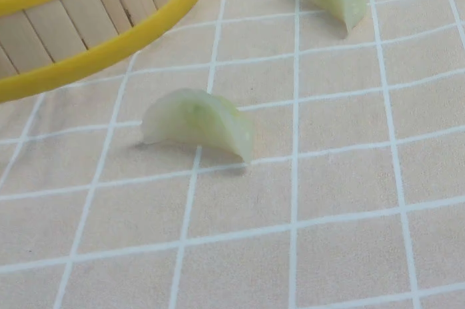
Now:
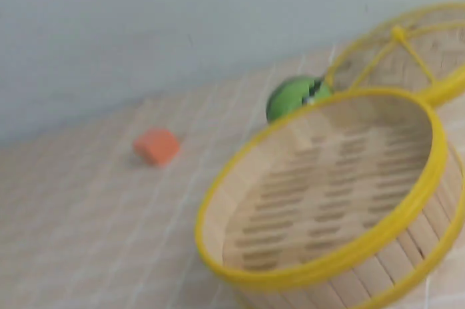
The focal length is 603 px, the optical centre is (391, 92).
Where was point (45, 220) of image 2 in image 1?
out of view
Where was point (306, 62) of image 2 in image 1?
out of view
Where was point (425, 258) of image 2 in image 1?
[134, 26]
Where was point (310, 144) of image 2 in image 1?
out of view
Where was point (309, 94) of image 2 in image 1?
out of view
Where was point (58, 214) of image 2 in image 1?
out of view
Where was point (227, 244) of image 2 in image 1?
out of view
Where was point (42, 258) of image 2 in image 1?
out of view
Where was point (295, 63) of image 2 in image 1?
out of view
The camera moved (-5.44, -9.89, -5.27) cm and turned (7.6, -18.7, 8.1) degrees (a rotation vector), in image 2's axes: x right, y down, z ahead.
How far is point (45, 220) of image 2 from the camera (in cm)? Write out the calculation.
Match in image 1: out of view, so can't triangulate
Depth ≈ 78.4 cm
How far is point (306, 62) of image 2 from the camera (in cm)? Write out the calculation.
Match in image 1: out of view, so can't triangulate
Depth ≈ 84.0 cm
